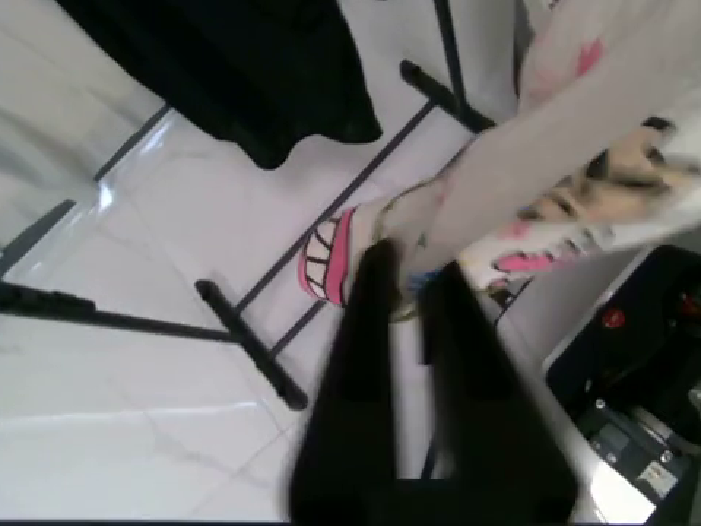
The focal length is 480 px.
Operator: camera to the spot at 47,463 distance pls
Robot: ~1220 mm
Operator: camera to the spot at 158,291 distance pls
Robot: ~1253 mm
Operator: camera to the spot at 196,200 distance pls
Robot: ~1282 mm
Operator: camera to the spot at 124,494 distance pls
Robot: ~1133 mm
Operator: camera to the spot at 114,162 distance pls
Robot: ~1378 mm
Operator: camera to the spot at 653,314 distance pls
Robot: ~658 mm
